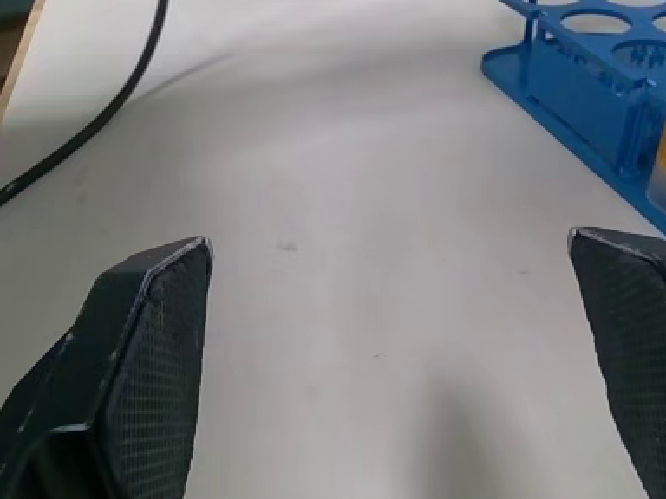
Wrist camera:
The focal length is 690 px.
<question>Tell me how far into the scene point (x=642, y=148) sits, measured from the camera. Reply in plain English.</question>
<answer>That's 9.8 inches.</answer>
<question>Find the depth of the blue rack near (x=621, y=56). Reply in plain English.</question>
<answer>Roughly 10.1 inches.</answer>
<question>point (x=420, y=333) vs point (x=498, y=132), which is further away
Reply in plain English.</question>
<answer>Point (x=498, y=132) is deeper.</answer>
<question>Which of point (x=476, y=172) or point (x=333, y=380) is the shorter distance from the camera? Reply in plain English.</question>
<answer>Looks like point (x=333, y=380).</answer>
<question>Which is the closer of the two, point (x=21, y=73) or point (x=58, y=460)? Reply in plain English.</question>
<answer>Pretty sure it's point (x=58, y=460).</answer>
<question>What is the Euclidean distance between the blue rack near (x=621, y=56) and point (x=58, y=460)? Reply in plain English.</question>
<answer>That's roughly 10.0 inches.</answer>
